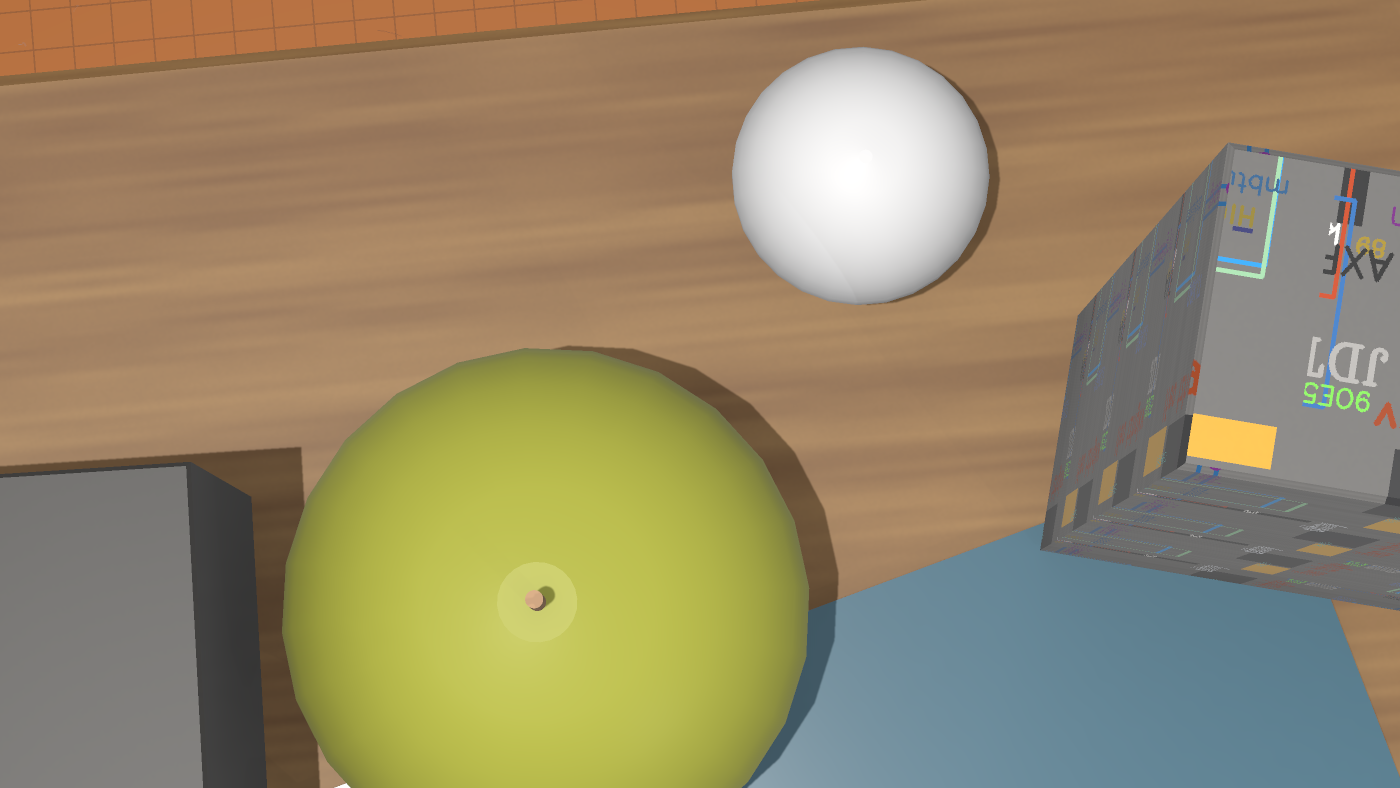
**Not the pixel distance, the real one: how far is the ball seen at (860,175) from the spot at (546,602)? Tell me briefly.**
approx 87 millimeters

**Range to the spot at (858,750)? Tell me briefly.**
Depth: 618 millimeters.

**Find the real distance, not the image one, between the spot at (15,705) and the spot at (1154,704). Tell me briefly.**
About 183 millimeters, straight-line.

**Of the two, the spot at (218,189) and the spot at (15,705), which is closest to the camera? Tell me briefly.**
The nearer one is the spot at (15,705).

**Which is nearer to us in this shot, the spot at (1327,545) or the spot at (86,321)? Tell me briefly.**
The spot at (1327,545) is closest.

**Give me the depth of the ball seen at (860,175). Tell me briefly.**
Close to 588 millimeters.

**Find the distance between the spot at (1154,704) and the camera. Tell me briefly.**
That's 619 millimeters.

